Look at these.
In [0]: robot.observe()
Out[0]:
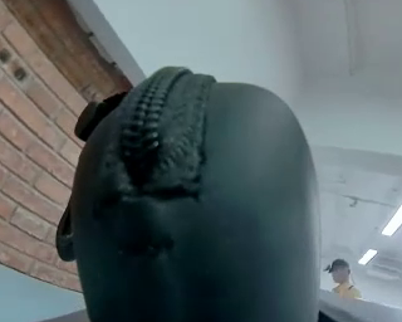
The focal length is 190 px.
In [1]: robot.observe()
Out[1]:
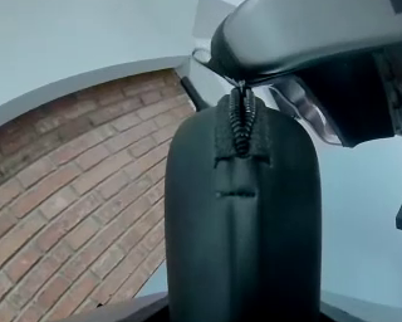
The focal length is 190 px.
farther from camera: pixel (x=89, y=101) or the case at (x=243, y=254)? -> pixel (x=89, y=101)
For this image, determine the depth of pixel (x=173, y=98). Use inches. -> approx. 39.5 inches
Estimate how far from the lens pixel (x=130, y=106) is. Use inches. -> approx. 32.2 inches
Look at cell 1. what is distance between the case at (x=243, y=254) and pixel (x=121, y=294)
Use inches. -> approx. 27.2 inches
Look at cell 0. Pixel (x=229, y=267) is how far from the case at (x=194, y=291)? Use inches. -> approx. 0.5 inches
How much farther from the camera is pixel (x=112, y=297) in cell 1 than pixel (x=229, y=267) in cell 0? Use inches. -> 18.1 inches
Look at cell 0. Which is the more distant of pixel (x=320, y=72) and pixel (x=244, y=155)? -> pixel (x=320, y=72)
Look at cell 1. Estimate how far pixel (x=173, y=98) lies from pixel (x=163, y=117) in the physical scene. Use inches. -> approx. 5.8 inches
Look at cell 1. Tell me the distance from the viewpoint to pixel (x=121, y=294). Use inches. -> approx. 20.7 inches
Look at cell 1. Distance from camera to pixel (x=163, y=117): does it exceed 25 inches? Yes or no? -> yes
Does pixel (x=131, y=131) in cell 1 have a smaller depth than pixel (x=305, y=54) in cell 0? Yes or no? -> yes
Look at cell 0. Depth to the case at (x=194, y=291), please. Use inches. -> approx. 1.8 inches
